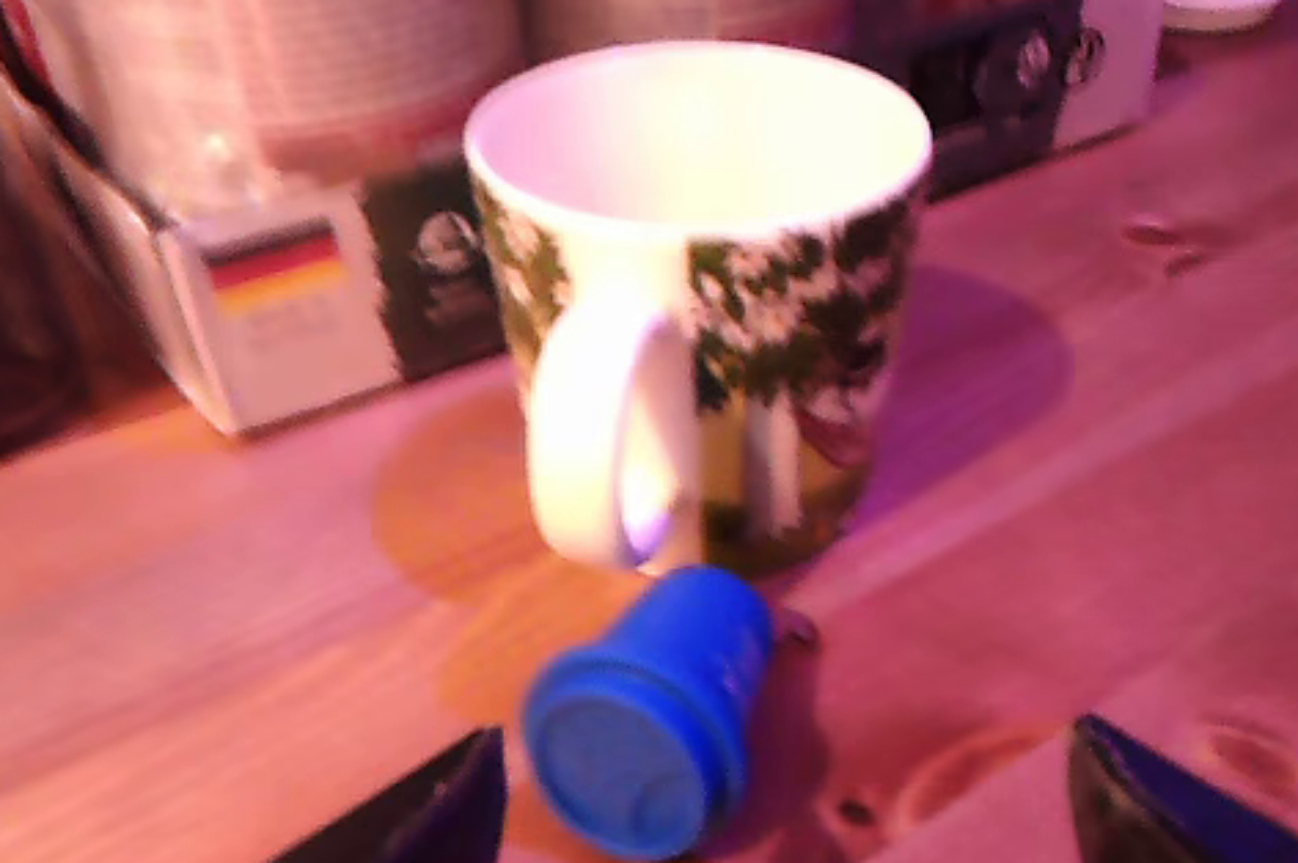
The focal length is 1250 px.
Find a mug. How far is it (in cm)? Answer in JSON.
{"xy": [702, 202], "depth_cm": 26.3}
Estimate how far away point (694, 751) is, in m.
0.178
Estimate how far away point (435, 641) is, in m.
0.234
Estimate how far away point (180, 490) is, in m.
0.269
